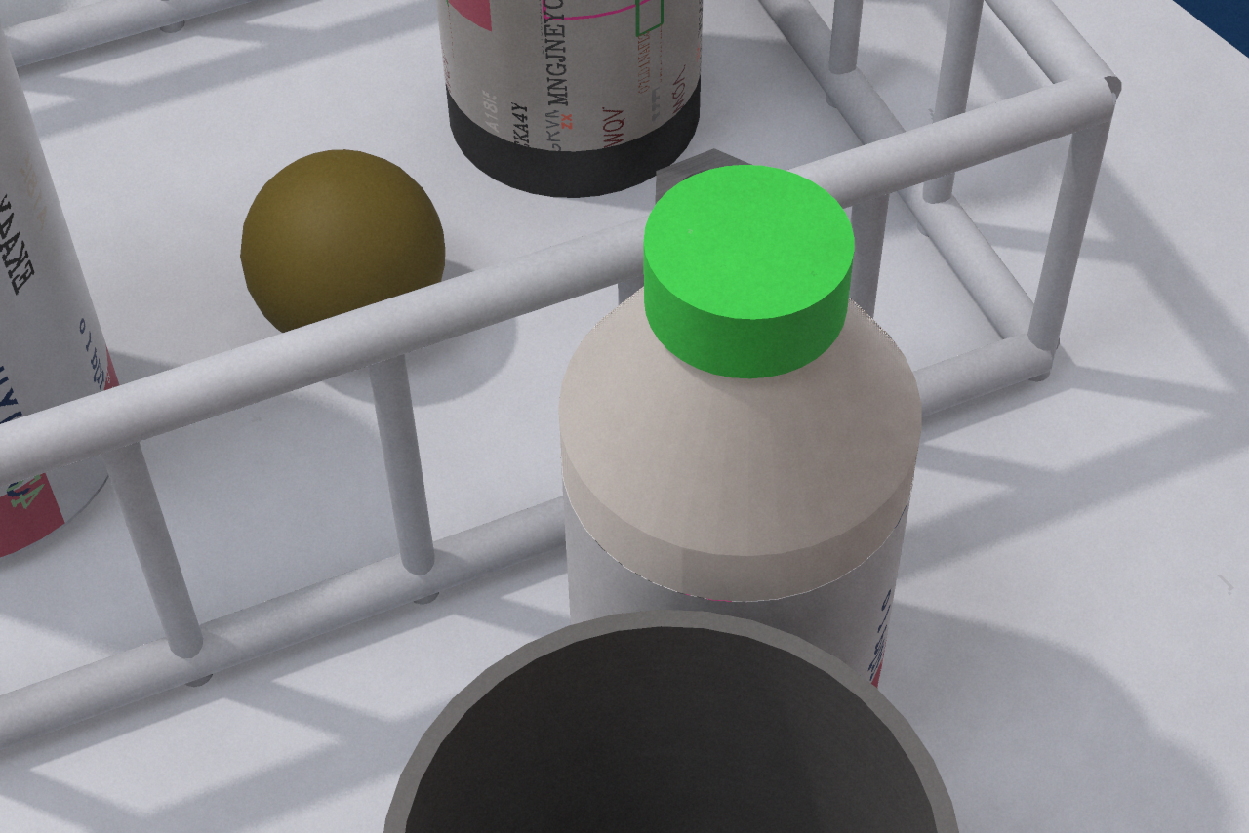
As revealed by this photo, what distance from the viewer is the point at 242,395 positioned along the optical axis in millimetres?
332

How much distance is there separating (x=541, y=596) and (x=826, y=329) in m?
0.130

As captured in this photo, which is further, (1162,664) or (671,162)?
(671,162)

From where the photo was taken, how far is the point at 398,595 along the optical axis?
1.289ft

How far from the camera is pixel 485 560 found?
397mm

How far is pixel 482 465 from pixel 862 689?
0.475 feet

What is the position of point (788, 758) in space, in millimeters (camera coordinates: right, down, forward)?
(26, 54, 323)

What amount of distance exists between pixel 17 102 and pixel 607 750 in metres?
0.150

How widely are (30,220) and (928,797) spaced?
18.8 centimetres

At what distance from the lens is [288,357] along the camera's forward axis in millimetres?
333

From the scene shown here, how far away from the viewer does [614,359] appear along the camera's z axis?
12.15 inches

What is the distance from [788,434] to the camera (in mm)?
297

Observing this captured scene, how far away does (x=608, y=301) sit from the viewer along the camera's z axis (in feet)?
1.475

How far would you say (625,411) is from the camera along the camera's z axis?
305 mm

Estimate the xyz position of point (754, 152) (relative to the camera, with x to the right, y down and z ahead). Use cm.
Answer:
(3.1, -6.2, 47.8)

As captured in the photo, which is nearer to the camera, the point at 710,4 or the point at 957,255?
the point at 957,255

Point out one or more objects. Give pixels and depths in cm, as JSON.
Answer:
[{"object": "ball", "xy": [338, 238], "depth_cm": 40.9}]
